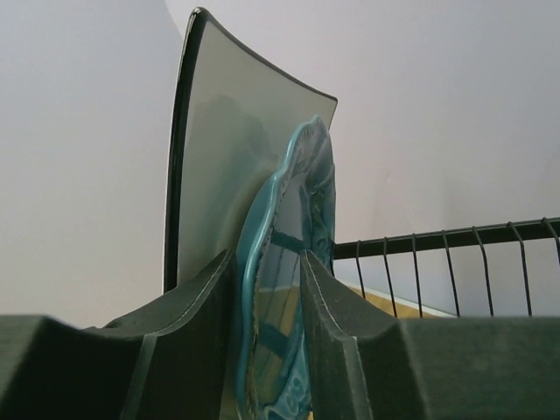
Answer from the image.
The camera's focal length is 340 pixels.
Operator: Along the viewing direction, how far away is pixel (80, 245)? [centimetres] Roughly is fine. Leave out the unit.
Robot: 52
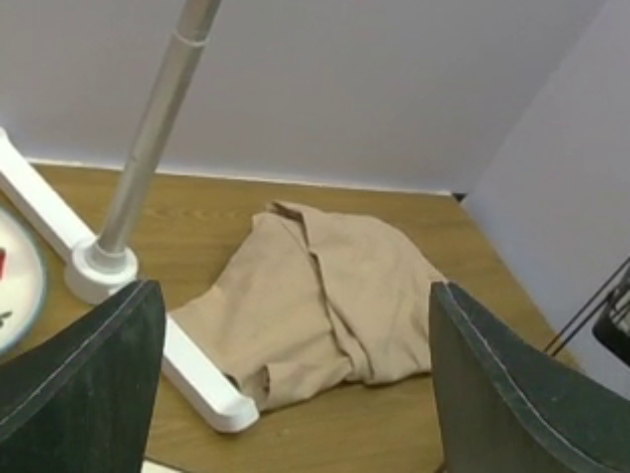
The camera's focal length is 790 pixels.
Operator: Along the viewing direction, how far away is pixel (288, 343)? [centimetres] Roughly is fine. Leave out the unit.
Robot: 71
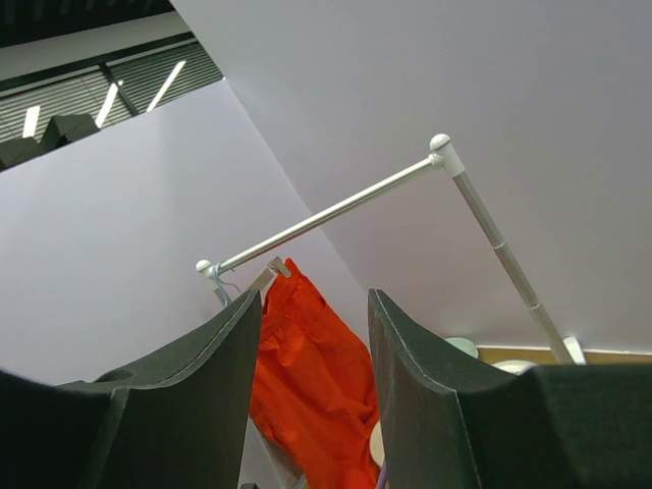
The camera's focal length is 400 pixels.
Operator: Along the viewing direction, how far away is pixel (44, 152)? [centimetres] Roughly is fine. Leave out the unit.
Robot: 200
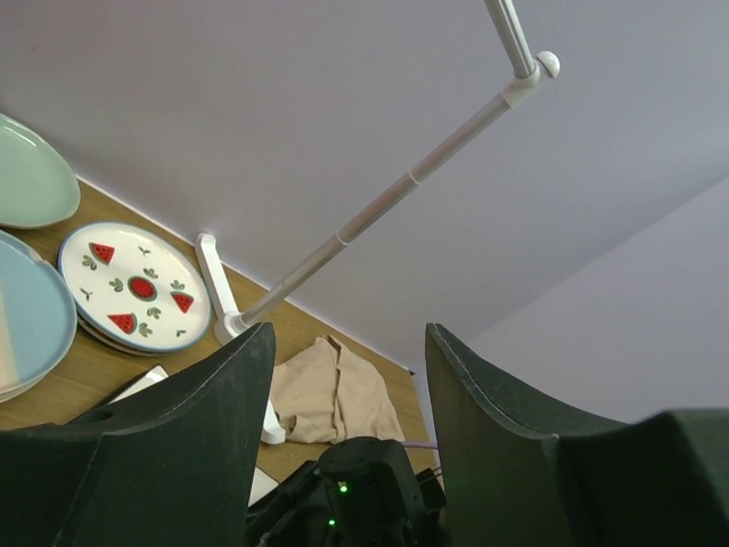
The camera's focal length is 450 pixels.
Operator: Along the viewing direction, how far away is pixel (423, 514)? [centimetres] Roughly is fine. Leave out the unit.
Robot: 37
